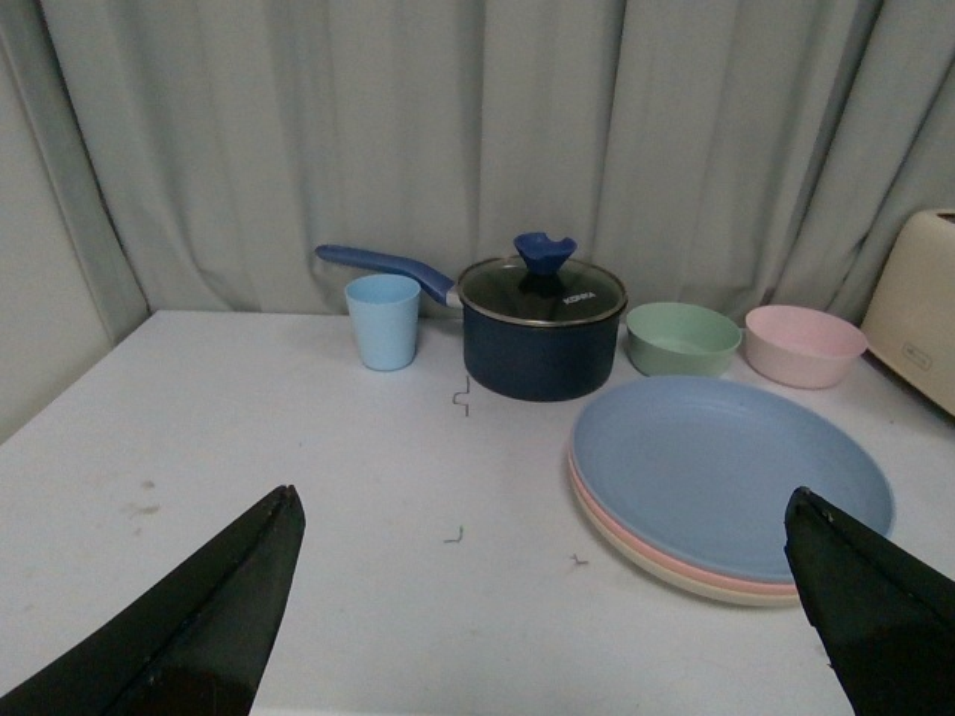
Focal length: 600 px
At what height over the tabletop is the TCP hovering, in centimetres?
25.5 cm.
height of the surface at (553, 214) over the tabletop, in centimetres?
14.0 cm.
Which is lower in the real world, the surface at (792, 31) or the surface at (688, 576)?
The surface at (688, 576).
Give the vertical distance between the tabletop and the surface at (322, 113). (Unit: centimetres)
23.9 cm.
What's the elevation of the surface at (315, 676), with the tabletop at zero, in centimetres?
0.0 cm.
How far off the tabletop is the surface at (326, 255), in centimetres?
9.4 cm.
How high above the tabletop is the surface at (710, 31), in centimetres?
31.5 cm.
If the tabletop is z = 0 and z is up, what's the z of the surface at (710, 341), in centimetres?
2.2 cm.
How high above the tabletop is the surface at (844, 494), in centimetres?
2.2 cm.
